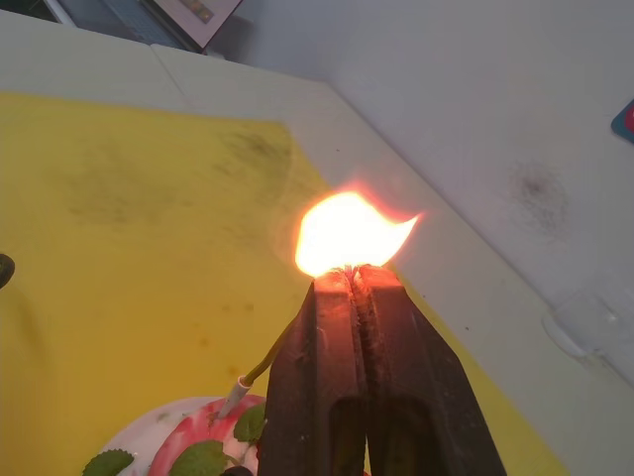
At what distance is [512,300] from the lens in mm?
528

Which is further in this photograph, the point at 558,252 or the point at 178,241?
the point at 558,252

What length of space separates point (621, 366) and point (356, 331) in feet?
2.065

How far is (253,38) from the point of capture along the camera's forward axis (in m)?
1.015

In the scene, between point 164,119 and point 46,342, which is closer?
point 46,342

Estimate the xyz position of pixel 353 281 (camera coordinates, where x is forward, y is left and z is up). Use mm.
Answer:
(91, -9, -11)

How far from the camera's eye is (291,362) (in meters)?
0.066

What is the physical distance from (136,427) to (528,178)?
0.603m

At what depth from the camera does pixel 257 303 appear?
0.292m

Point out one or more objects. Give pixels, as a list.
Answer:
- flame (346, 233)

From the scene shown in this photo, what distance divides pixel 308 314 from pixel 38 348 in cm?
19.4

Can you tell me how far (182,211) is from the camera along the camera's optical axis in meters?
0.327

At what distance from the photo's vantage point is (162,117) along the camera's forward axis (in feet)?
1.364

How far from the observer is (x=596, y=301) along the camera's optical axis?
49.8cm

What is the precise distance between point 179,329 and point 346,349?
20.6cm

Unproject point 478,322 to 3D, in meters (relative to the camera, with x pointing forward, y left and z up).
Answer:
(0.448, -0.189, -0.101)

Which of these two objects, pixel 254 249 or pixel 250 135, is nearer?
pixel 254 249

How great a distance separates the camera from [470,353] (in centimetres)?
39.7
